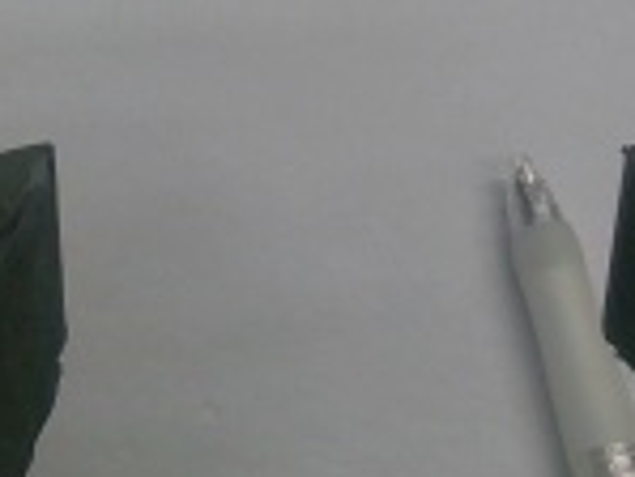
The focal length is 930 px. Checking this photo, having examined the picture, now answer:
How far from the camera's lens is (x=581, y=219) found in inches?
6.92

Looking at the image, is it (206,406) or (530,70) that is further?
(530,70)

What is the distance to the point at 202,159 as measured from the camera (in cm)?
16.3

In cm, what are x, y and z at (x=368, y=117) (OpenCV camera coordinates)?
(0.9, -2.3, 17.7)

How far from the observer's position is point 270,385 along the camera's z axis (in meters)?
0.145

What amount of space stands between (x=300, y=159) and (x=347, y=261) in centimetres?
2.2

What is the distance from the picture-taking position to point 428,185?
171 mm

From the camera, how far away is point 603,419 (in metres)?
0.153

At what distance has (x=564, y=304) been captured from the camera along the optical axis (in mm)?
161

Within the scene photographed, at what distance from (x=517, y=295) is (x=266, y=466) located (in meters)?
0.055

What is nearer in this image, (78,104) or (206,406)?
(206,406)

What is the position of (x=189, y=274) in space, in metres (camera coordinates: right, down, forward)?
(-0.021, 0.006, 0.151)

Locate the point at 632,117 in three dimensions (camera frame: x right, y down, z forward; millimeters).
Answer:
(63, -25, 192)

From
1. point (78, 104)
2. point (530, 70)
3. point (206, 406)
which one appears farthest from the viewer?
point (530, 70)

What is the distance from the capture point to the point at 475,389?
0.153 m

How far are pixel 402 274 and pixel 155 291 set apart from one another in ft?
0.139

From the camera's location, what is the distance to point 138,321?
145mm

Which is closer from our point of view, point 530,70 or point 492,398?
point 492,398

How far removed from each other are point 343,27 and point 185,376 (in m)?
0.082

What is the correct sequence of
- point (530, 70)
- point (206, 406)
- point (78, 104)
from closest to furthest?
1. point (206, 406)
2. point (78, 104)
3. point (530, 70)

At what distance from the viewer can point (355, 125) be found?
175mm

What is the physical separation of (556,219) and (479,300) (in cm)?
2.2
